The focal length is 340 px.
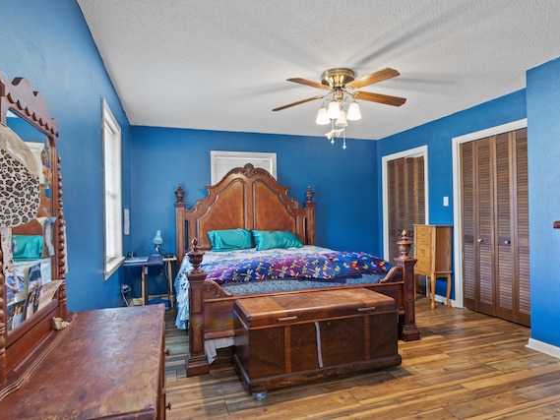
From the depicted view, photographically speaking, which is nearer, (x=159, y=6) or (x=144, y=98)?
(x=159, y=6)

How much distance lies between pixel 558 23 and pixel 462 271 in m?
2.89

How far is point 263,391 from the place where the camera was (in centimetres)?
223

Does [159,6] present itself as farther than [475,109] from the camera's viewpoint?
No

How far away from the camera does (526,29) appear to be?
2375 millimetres

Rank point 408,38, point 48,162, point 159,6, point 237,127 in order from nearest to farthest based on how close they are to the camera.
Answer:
1. point 48,162
2. point 159,6
3. point 408,38
4. point 237,127

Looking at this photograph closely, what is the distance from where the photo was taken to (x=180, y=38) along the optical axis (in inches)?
94.4

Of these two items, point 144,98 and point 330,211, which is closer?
point 144,98

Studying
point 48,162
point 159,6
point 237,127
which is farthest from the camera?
point 237,127

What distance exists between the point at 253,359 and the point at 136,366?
4.57ft

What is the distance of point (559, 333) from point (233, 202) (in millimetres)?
3782

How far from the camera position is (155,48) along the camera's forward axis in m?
2.53

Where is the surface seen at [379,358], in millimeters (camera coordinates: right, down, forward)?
(748, 1119, 2536)

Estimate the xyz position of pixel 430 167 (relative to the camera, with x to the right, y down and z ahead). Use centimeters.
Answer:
(211, -59, 472)

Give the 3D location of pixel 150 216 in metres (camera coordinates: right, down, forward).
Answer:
(-1.83, 0.10, 4.70)

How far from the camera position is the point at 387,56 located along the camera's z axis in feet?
8.97

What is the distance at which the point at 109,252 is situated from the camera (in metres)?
3.29

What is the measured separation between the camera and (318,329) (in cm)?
237

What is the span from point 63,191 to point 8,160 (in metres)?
0.87

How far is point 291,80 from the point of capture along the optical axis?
2.53 m

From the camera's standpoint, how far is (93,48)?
93.0 inches

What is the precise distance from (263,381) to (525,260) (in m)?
3.02

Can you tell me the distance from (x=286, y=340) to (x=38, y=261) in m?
1.61
